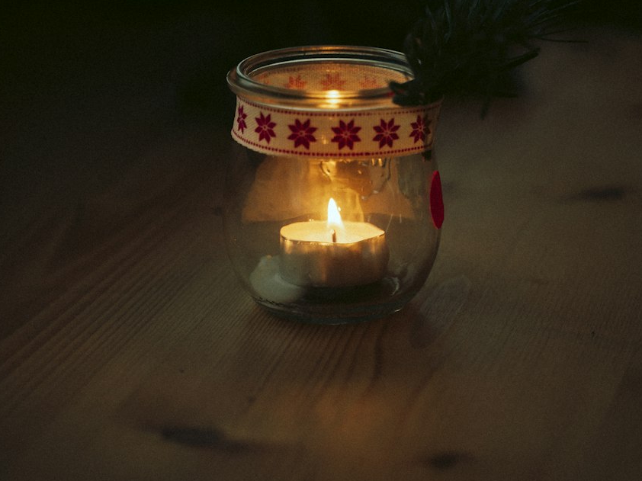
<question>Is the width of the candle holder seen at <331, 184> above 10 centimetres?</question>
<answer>No.</answer>
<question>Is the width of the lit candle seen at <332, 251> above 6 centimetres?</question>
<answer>No.</answer>
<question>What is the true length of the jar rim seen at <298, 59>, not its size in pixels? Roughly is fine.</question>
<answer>7 centimetres.</answer>
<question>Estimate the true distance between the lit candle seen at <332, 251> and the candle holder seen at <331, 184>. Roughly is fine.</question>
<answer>3 centimetres.</answer>
